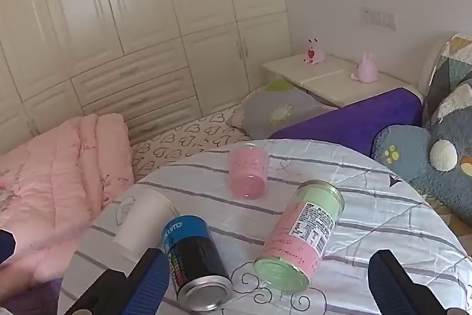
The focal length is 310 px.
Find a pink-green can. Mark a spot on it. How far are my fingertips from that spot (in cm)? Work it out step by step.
Where the fingertips would meet: at (270, 259), depth ≈ 12.9 cm
Pink-green can: at (291, 256), depth ≈ 31.1 cm
Forward = object depth − fingertip depth = 31.1 − 12.9 = 18.2 cm
Right of the fingertips ≈ 2.3 cm
Down from the fingertips ≈ 4.8 cm
Total distance = √(forward² + right² + down²) = √(18.2² + 2.3² + 4.8²) = 19.0 cm
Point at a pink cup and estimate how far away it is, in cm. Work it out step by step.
Location: (249, 161)
Opposite edges: (229, 170), (267, 171)
Size in pixels = √((267 − 229)² + (171 − 170)²) = 38 px
Physical size ≈ 5.9 cm
Distance = focal length × physical size / size in pixels = 310 × 5.9 / 38 = 48.1 cm
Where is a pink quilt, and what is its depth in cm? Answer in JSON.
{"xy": [62, 176], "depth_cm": 99.7}
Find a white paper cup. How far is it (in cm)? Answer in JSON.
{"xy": [151, 213], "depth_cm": 41.2}
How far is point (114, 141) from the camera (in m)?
1.30
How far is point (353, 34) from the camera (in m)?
1.56
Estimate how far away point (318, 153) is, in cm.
55.8
